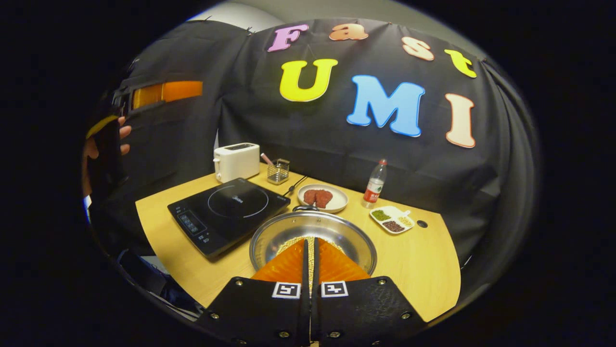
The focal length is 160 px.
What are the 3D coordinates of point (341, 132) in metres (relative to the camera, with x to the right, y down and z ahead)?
(0.153, -0.236, 0.691)

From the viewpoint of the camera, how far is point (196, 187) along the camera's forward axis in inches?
21.89

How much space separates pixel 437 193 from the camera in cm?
54.8

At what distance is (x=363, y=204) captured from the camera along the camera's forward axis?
616 mm

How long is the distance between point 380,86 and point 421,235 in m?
0.727

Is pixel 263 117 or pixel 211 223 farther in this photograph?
pixel 263 117

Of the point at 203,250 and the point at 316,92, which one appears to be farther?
the point at 316,92

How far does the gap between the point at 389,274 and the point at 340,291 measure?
1.196 ft

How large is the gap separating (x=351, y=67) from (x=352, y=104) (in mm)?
245

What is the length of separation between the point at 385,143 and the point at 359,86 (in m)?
0.331

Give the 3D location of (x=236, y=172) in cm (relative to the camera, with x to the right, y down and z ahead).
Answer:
(-31.6, -2.3, 62.3)

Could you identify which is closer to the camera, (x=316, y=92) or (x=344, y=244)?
(x=344, y=244)

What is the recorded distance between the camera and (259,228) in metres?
0.325

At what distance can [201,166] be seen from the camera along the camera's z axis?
1015mm

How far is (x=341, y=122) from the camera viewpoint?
0.675 metres

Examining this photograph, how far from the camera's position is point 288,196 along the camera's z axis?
2.043 ft

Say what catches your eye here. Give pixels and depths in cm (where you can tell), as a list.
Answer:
- white toaster [236,161]: 59.9 cm
- water bottle [375,185]
- wooden table [423,270]
- small wire basket [278,171]
- black induction cooktop [228,207]: 40.3 cm
- steel pot [340,232]: 38.3 cm

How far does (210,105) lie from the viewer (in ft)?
2.865
